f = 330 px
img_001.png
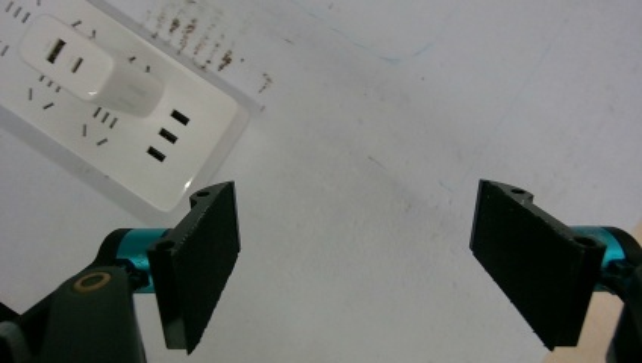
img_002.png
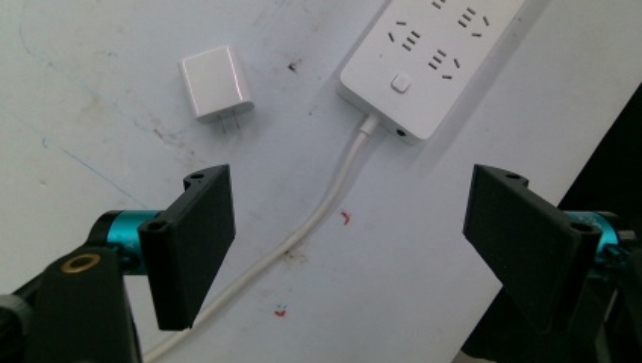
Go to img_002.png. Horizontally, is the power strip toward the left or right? Right
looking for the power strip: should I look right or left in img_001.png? Left
